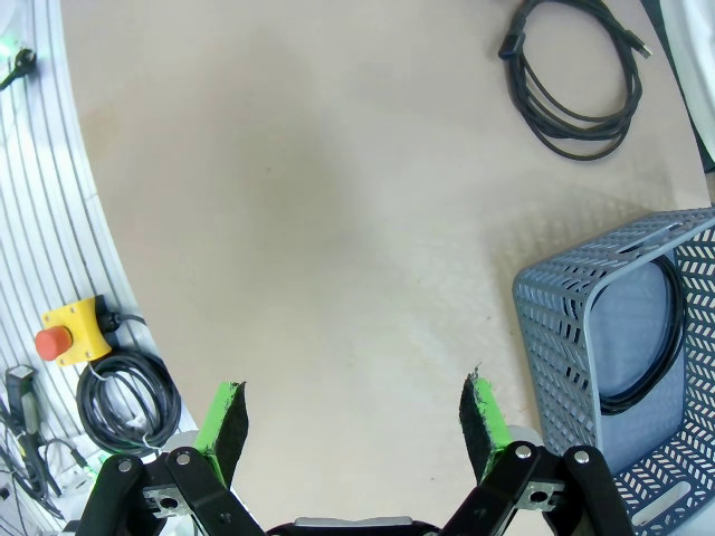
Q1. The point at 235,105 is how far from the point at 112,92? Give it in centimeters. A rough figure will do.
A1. 12 centimeters.

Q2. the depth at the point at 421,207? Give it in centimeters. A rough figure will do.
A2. 31 centimeters.

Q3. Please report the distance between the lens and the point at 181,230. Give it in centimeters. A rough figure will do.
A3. 31 centimeters.

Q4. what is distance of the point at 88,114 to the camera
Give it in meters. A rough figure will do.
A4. 0.29 meters.

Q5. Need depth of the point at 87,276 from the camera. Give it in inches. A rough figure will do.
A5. 18 inches.

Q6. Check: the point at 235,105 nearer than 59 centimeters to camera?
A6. Yep.

